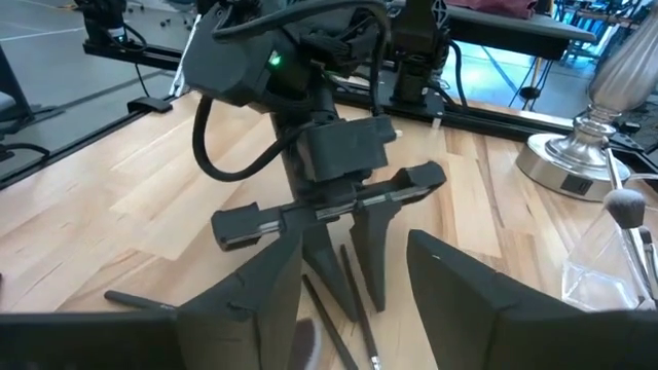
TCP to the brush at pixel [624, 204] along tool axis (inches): 4
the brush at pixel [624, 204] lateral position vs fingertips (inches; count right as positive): 8
